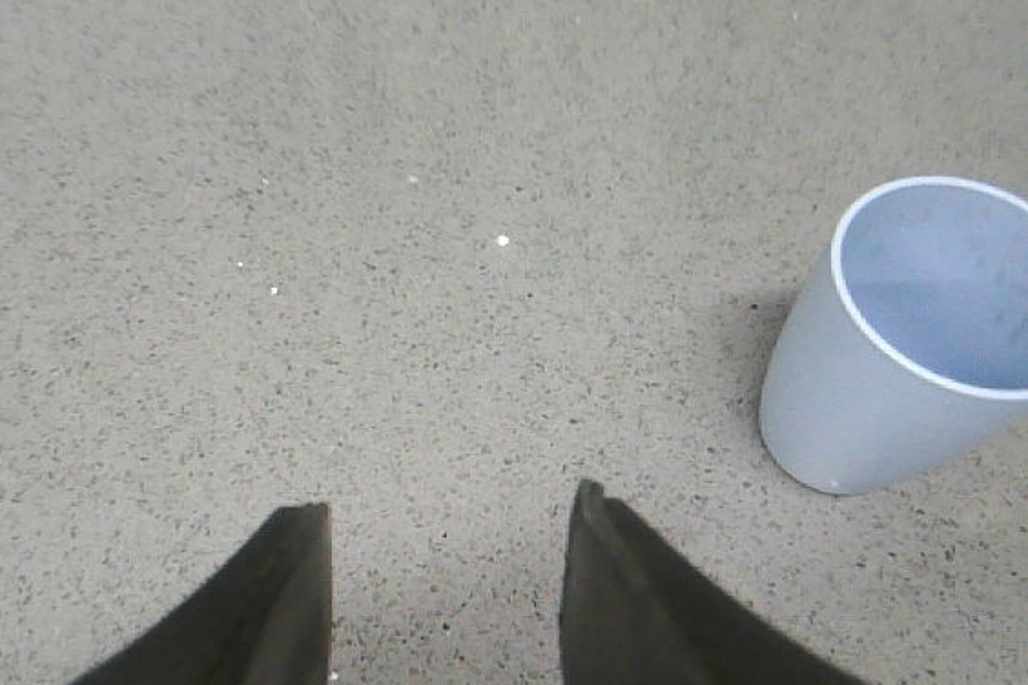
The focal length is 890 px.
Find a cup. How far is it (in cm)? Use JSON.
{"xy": [897, 368], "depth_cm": 24.3}
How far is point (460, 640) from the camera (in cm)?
30.4
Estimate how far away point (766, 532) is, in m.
0.326
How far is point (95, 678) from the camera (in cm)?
7.5
